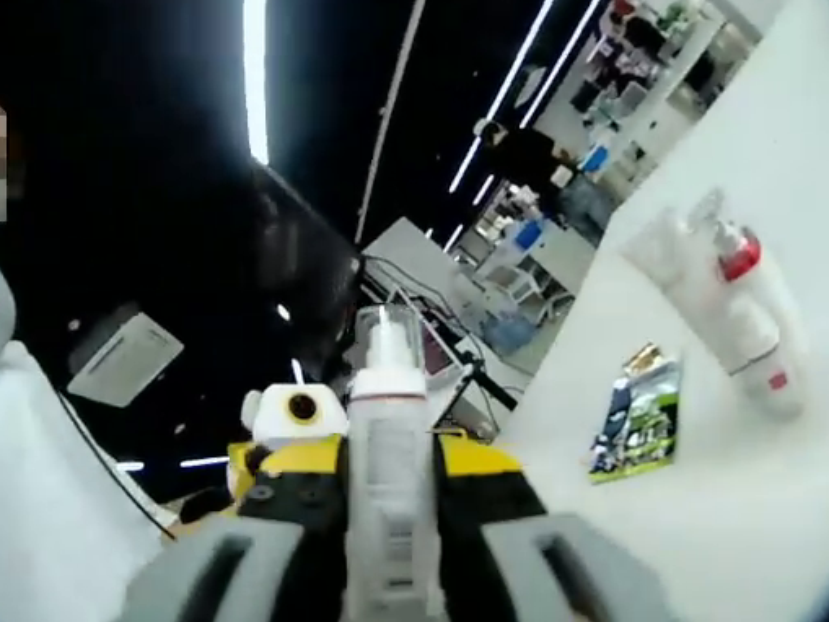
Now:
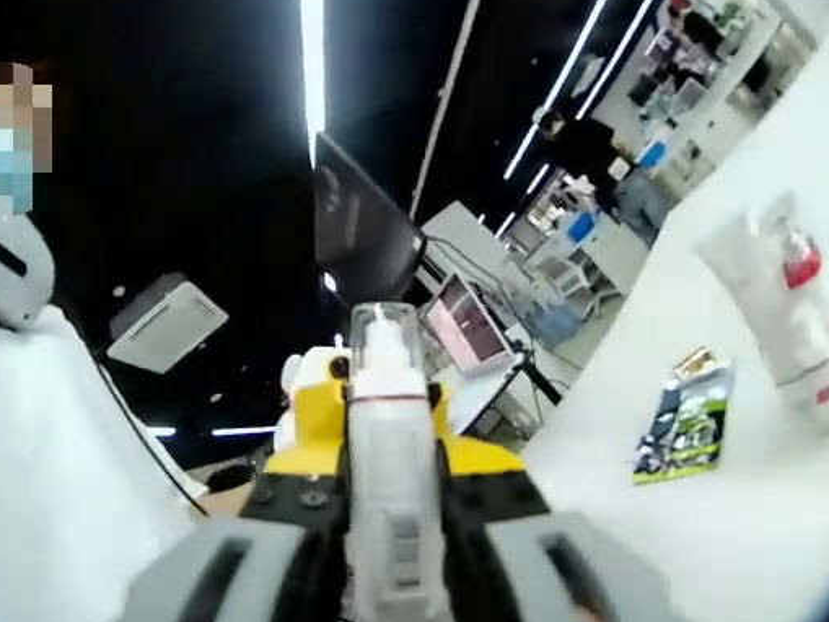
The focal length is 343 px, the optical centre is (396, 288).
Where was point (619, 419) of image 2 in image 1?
[573, 420]
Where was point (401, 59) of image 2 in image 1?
[343, 79]
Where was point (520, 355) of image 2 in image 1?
[469, 366]
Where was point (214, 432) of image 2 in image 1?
[181, 463]
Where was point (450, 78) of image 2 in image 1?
[391, 96]
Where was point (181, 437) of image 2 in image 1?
[149, 471]
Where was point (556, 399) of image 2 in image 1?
[511, 405]
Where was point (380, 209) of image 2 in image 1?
[319, 234]
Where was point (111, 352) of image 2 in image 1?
[71, 388]
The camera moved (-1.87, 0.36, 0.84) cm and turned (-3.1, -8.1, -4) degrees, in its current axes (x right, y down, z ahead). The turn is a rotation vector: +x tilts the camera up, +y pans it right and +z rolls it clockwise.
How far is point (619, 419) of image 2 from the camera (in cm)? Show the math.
In image 1: (573, 420)
Lens distortion: too large to triangulate
Depth by eye: about 39.5 cm
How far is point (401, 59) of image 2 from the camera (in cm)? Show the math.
In image 1: (343, 79)
Lens distortion: too large to triangulate
Depth by eye: about 227.2 cm
